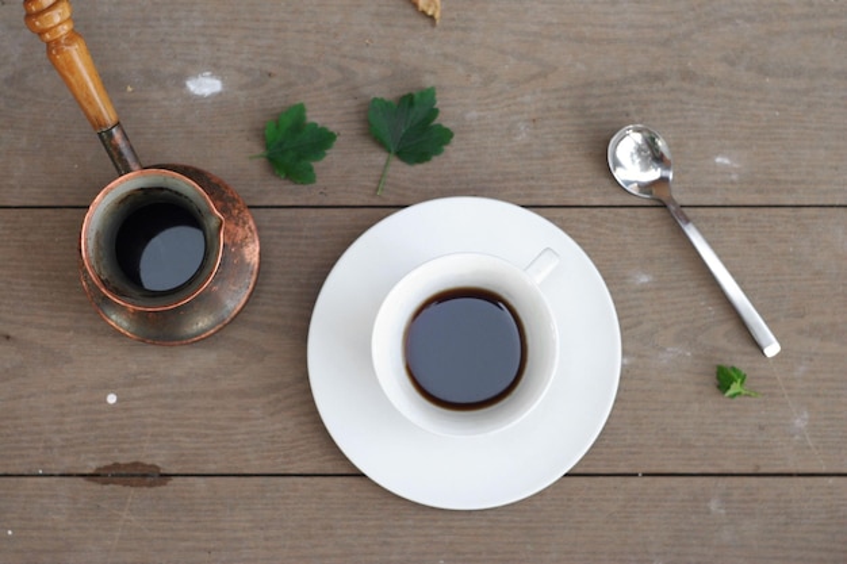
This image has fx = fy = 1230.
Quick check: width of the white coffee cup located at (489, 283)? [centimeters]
8.3 cm
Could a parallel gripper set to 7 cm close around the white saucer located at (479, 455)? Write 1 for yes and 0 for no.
0
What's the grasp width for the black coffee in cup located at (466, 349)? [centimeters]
5.8 cm
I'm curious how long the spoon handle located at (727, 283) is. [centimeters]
9.3 cm
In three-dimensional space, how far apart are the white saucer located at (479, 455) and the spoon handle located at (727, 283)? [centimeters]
14.7 cm
